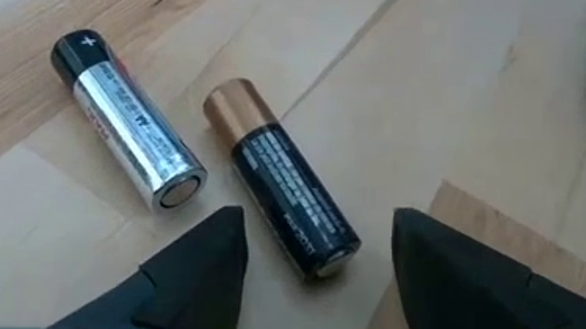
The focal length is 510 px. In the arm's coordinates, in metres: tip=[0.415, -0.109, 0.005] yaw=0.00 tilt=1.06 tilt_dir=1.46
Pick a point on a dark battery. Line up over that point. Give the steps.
Dark battery: at (279, 179)
Where the gripper would land: (318, 236)
Offset right in the image ≈ -0.010 m
Offset up in the image ≈ 0.008 m
Image right, in the arm's axes = (cos(yaw), sin(yaw)) = (cos(0.00), sin(0.00)) = (1.000, 0.000)
Image up, in the arm's axes = (-sin(yaw), cos(yaw)) = (0.000, 1.000)
Move = offset right * image right + offset up * image up = -0.010 * (1.000, 0.000) + 0.008 * (0.000, 1.000) = (-0.010, 0.008) m
Goal = tip + move = (0.415, -0.109) + (-0.010, 0.008) = (0.405, -0.101) m
Distance to move = sqrt((-0.010)^2 + 0.008^2) = 0.013 m
Lined up before the move (within 0.02 m)? 0.013 < 0.02, so yes
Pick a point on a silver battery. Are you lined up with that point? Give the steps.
Silver battery: at (126, 118)
Where the gripper would land: (318, 236)
Offset right in the image ≈ -0.044 m
Offset up in the image ≈ 0.020 m
Image right, in the arm's axes = (cos(yaw), sin(yaw)) = (cos(0.00), sin(0.00)) = (1.000, 0.000)
Image up, in the arm's axes = (-sin(yaw), cos(yaw)) = (0.000, 1.000)
Move = offset right * image right + offset up * image up = -0.044 * (1.000, 0.000) + 0.020 * (0.000, 1.000) = (-0.044, 0.020) m
Goal = tip + move = (0.415, -0.109) + (-0.044, 0.020) = (0.371, -0.089) m
Distance to move = sqrt((-0.044)^2 + 0.020^2) = 0.048 m
Lined up (within 0.02 m)? 0.048 >= 0.02, so no
